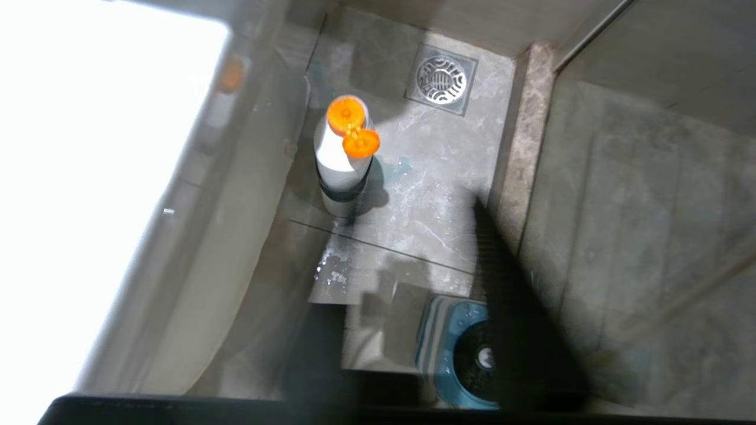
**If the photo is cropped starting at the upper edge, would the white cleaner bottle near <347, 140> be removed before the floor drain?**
no

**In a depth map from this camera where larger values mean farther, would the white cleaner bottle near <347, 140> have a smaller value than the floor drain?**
yes

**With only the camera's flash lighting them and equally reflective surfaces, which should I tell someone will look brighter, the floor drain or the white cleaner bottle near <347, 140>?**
the white cleaner bottle

